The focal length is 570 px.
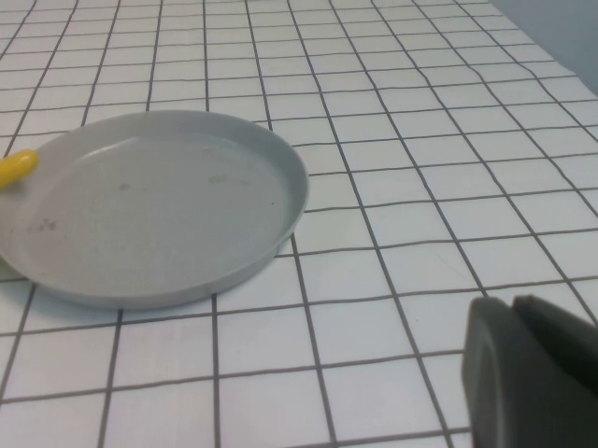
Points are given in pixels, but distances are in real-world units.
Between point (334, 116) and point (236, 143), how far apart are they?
9.3cm

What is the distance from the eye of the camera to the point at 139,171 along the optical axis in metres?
0.402

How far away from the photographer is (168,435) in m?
0.251

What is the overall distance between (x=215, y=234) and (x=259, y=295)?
0.190 ft

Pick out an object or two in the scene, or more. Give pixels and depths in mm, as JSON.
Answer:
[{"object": "grey plate", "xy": [149, 209], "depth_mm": 370}]

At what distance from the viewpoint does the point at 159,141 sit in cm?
43.1

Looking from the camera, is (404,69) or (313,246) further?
(404,69)

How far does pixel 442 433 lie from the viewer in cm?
25.1

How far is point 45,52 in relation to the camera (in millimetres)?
565

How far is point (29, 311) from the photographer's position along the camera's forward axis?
30.6 centimetres

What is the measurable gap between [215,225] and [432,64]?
302mm

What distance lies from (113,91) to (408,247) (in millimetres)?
308

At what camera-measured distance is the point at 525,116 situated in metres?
0.468

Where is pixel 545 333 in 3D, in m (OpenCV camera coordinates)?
(0.042, 0.017, 0.098)

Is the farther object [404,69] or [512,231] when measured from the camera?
[404,69]

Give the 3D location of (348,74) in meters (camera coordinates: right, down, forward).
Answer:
(0.048, -0.151, 0.528)

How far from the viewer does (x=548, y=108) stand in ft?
1.568

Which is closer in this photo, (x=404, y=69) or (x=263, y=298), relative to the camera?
(x=263, y=298)
